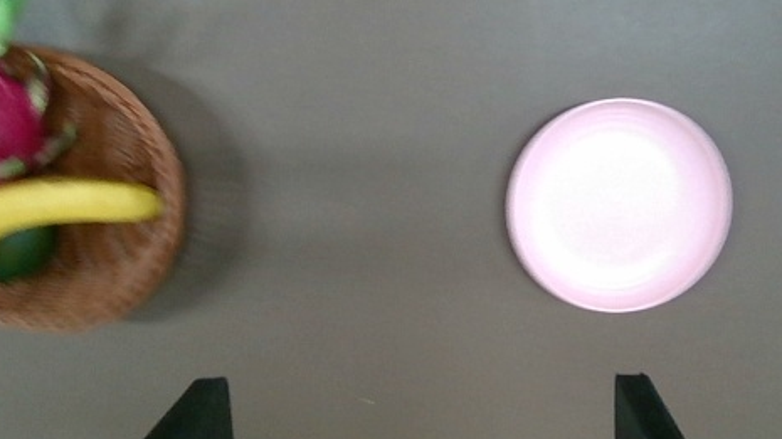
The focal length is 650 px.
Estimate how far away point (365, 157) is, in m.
0.606
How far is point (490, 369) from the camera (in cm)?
63.0
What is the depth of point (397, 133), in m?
0.602
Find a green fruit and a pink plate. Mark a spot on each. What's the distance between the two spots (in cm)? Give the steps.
Green fruit: pixel (22, 253), depth ≈ 55.5 cm
Pink plate: pixel (621, 185), depth ≈ 59.7 cm
Gap across the image ≈ 52.7 cm
Depth gap = 59.7 - 55.5 = 4.2 cm
Straight-line distance = sqrt(gap across the image^2 + depth gap^2) = sqrt(52.7^2 + 4.2^2) = 52.9 cm
